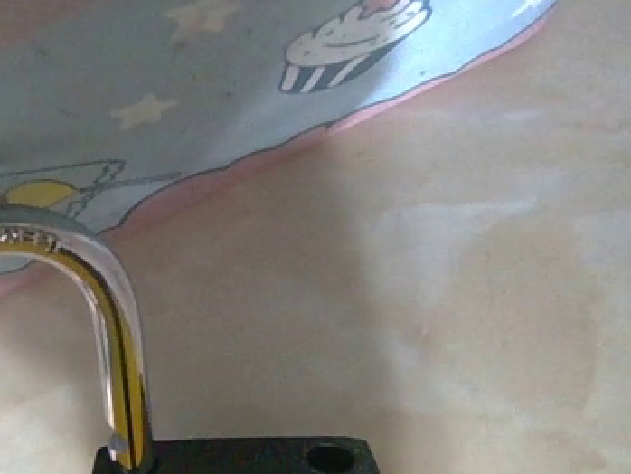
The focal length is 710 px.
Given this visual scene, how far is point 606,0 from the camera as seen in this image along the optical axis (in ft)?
0.345

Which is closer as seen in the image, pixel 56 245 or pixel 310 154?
pixel 56 245

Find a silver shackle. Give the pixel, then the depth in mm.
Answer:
[105, 306], 74 mm

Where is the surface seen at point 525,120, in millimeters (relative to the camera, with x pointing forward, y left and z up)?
(103, -28, 16)

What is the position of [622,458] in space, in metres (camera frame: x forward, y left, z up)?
(0.096, -0.039, -0.029)

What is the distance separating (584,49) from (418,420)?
5.6 cm

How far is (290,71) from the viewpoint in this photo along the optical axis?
0.078 m

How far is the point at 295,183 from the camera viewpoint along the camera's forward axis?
0.342 feet

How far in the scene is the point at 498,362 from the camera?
9.9cm

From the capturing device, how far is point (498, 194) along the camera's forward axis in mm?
102

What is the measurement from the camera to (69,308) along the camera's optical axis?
0.340 ft

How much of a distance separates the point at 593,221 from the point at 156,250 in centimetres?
6.1

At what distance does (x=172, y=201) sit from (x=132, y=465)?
3.8cm

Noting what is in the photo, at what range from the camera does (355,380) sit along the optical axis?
100 millimetres

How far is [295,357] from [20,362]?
4.2cm

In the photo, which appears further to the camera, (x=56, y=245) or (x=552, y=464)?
(x=552, y=464)

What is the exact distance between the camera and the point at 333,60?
0.080m

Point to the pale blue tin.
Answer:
(235, 33)
